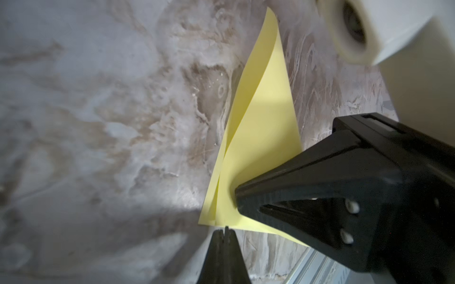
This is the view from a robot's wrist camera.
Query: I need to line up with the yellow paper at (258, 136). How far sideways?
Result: About 1 inch right.
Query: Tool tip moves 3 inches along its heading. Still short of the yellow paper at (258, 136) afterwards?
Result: nope
